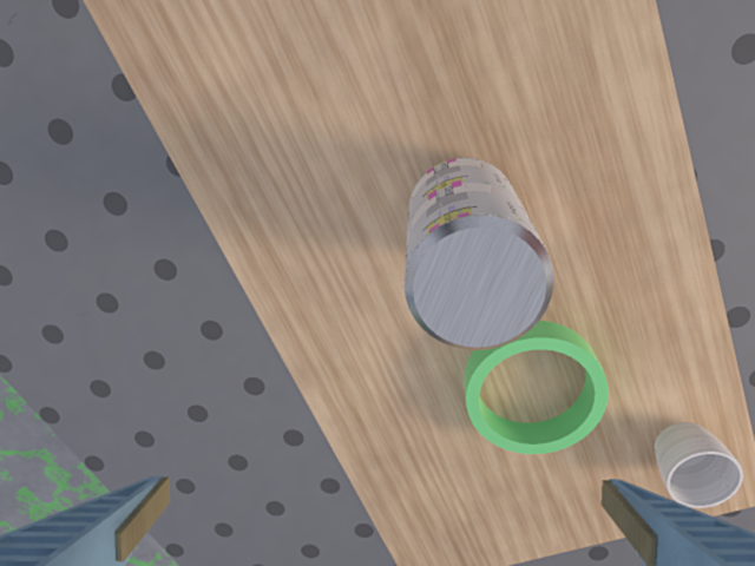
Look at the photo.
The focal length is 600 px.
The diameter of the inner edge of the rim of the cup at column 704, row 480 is 45 mm.
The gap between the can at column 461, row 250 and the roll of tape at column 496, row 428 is 56 mm.
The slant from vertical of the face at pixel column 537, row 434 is 0 deg.
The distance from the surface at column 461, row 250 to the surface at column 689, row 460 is 299 mm.
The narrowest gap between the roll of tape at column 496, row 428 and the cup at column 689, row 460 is 54 mm.
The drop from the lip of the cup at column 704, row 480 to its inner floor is 34 mm.
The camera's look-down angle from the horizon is 66 deg.
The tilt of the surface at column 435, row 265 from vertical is 90 deg.
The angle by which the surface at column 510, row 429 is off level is 90 deg.
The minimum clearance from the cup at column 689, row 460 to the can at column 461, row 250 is 185 mm.
